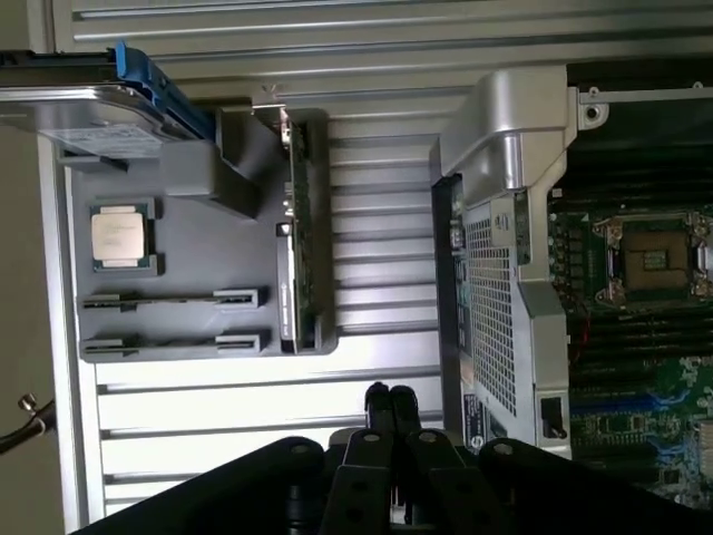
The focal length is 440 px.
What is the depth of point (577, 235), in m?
0.354
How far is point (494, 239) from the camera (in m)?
0.232
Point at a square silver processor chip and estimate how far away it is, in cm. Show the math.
Position in the image: (117, 225)
Edges: (118, 206), (118, 266)
Apparent size = 266 − 206 = 60 px
Real size ≈ 4.8 cm
Distance = focal length × real size ÷ apparent size = 440 × 4.8 ÷ 60 = 35.2 cm
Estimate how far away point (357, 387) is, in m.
0.378
